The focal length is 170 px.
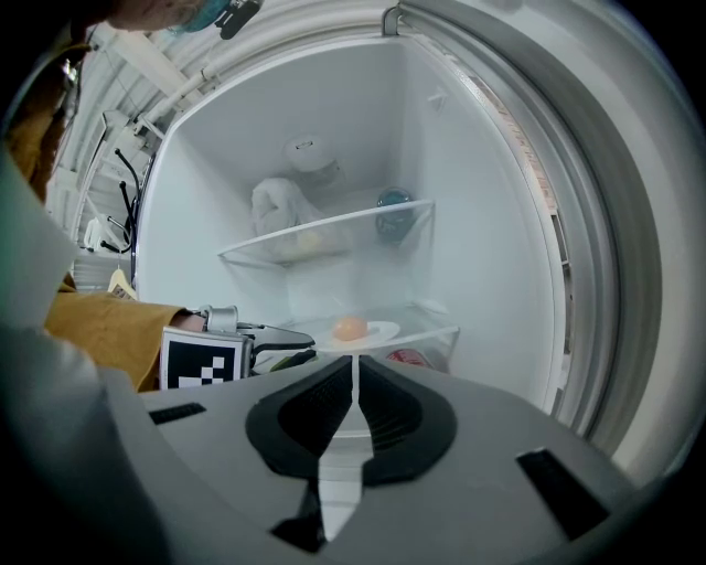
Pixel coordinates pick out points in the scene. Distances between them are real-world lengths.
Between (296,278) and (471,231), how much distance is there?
19.76 inches

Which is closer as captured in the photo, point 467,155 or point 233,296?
point 467,155

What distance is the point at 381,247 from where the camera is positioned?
0.514m

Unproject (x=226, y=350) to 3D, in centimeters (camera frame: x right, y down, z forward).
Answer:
(-8.3, 4.7, 8.9)

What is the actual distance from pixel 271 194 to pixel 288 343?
0.332 m

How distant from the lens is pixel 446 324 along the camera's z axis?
281mm

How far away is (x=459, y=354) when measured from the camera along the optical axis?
0.238 meters

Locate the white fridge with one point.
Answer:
(320,100)

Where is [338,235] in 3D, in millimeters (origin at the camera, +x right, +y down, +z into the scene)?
(-45, -123, 460)

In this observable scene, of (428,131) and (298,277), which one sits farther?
(298,277)

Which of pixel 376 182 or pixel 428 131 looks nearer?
pixel 428 131

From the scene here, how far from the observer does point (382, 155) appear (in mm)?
356

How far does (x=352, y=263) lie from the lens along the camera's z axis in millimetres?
524

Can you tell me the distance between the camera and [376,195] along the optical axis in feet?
1.691

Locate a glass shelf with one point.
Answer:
(430, 329)

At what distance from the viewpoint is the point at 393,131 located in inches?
10.96

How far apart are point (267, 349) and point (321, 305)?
36.7 cm

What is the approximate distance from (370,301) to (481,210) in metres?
0.410

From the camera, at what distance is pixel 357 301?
0.522 meters
